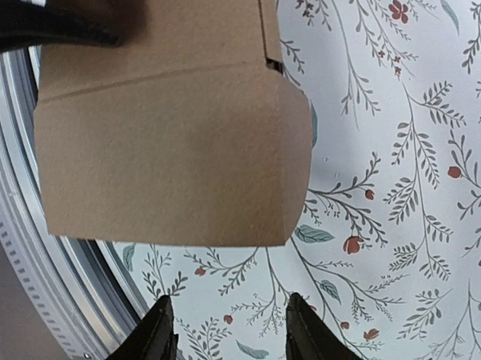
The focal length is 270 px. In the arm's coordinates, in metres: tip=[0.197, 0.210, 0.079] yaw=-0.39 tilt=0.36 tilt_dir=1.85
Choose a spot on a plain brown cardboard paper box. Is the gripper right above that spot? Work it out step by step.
Plain brown cardboard paper box: pixel (172, 134)
Where the gripper would land: (254, 236)
Gap right in the image ≈ -0.020 m
Gap up in the image ≈ 0.063 m
Image right, in the arm's axes = (cos(yaw), sin(yaw)) = (cos(-0.39), sin(-0.39)) = (0.925, -0.380)
Image up, in the arm's axes = (-sin(yaw), cos(yaw)) = (0.380, 0.925)
Move = gap right * image right + gap up * image up = -0.020 * (0.925, -0.380) + 0.063 * (0.380, 0.925) = (0.005, 0.066) m
Goal = tip + move = (0.197, 0.210) + (0.005, 0.066) = (0.202, 0.276) m
Length of the move = sqrt(0.005^2 + 0.066^2) = 0.066 m
Lined up (within 0.02 m)? 0.066 >= 0.02, so no
